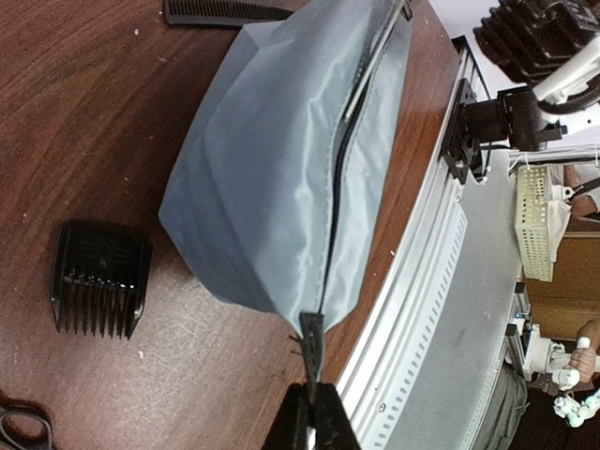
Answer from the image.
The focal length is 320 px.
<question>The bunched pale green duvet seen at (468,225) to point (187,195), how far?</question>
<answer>Not in this picture</answer>
<question>Point to the pouch, then give the depth in millimeters.</question>
<answer>(281,159), 88 mm</answer>
